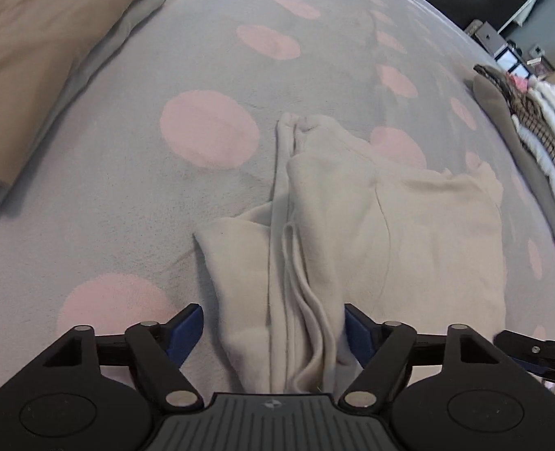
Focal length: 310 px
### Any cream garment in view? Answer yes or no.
Yes

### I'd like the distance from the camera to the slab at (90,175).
The camera can't see the slab from here.

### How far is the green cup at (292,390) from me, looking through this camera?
I can't answer that: there isn't a green cup in the photo.

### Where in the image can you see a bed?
(148,217)

